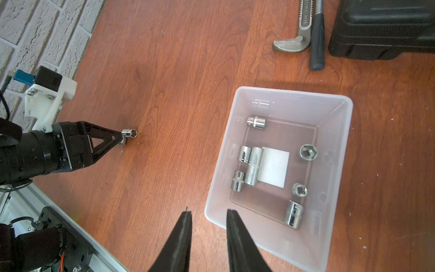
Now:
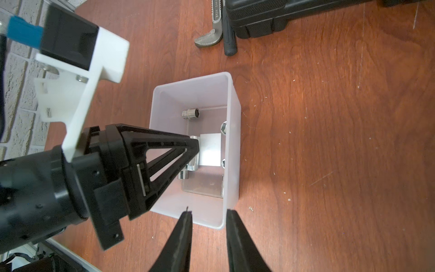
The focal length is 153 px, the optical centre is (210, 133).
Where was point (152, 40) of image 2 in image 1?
[214, 27]
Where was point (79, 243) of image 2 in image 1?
[93, 221]
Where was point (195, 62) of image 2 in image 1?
[266, 65]
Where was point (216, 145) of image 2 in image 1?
[281, 164]
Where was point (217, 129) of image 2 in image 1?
[288, 147]
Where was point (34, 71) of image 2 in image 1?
[64, 23]
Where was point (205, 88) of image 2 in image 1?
[299, 105]
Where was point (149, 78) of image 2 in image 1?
[205, 67]
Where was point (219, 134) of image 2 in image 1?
[287, 154]
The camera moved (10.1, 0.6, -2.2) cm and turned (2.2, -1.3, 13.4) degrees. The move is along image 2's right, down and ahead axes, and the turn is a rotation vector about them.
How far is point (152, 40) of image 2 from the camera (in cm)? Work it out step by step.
Match in image 1: (214, 27)
Lens distortion: small, but non-square pixels can throw off triangulation
Depth ≈ 34.5 cm
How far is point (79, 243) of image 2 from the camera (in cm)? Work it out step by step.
Match in image 1: (93, 221)
Lens distortion: small, but non-square pixels can throw off triangulation
Depth ≈ 34.0 cm
